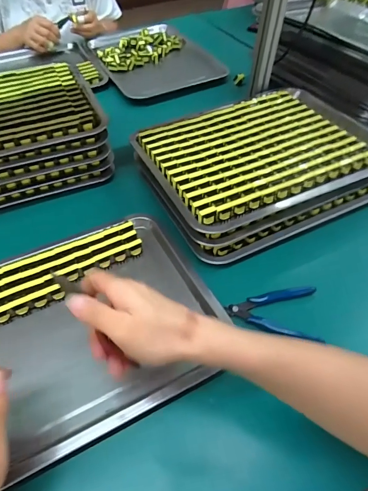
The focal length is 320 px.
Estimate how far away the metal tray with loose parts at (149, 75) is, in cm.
91.0
